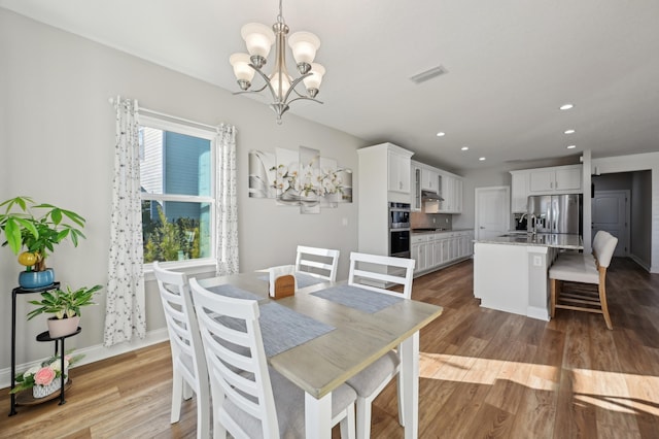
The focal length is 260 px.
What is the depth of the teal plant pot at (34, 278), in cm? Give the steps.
Endpoints: (18, 281), (54, 277)
True span: about 24.3 cm
Span in the image = sqrt((54 - 18)^2 + (281 - 277)^2) = 36 px
Distance from the camera = focal length * true span / span in the image = 260 * 24.3 / 36 = 175.5 cm
